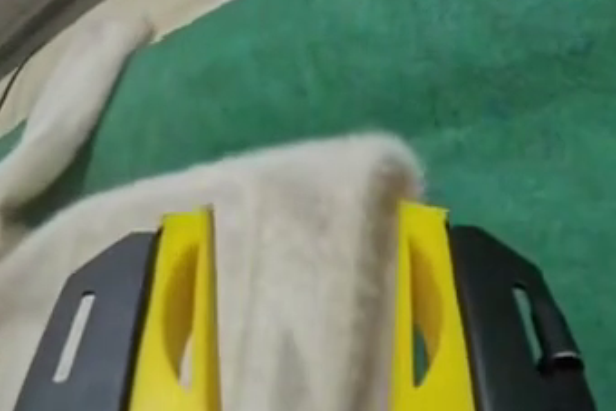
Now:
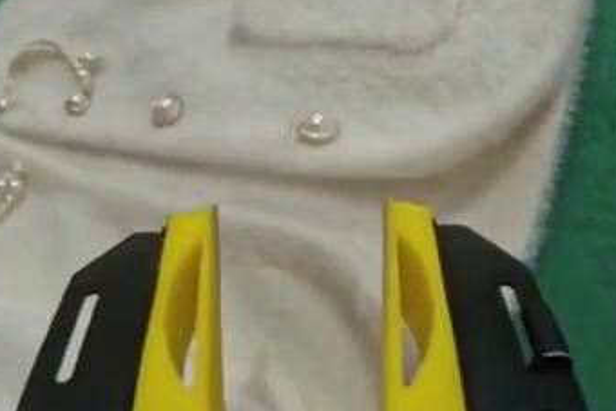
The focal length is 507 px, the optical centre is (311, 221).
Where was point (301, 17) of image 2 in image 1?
hidden
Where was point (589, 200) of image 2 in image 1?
out of view
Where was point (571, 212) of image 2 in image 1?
out of view
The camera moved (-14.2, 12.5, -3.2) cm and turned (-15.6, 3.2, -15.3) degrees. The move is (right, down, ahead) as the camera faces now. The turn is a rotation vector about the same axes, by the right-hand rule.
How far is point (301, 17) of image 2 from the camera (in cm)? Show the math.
Same point in image 1: hidden, so can't triangulate
Depth: about 32.3 cm
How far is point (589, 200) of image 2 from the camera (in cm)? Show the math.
Same point in image 1: out of view, so can't triangulate
Depth: about 23.5 cm
